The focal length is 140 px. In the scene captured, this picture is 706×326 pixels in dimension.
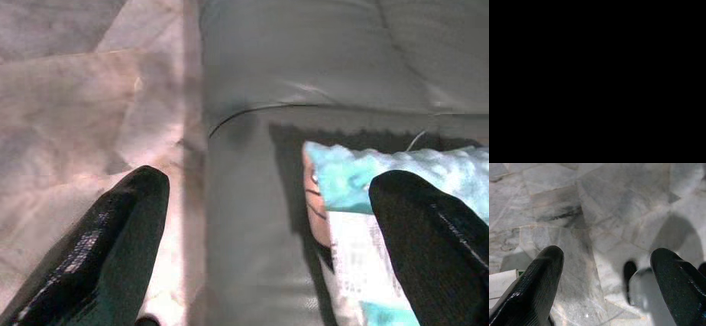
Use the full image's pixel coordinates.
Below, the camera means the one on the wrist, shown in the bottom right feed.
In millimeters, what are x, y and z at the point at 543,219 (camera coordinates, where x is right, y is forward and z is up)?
(-297, 744, 141)

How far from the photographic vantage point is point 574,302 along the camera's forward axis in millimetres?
695

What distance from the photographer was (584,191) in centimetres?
70.8

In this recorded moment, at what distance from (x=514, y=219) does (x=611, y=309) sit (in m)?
0.718

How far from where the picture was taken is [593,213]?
694 mm

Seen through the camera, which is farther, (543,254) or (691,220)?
(691,220)

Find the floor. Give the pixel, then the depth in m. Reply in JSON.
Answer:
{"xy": [600, 214], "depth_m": 0.688}

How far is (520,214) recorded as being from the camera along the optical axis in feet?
2.553

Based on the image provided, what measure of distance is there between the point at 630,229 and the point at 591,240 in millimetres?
192

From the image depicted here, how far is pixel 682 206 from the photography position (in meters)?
0.640

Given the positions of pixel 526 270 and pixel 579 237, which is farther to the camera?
pixel 579 237

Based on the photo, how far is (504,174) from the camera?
0.827 m

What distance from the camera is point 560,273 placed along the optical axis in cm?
9.7

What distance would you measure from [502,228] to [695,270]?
95.4 cm

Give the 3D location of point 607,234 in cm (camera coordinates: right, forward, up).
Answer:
(4.2, 67.9, 5.3)

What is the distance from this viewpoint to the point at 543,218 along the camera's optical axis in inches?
29.29

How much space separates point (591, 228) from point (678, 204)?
426mm

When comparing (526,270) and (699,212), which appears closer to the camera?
(526,270)
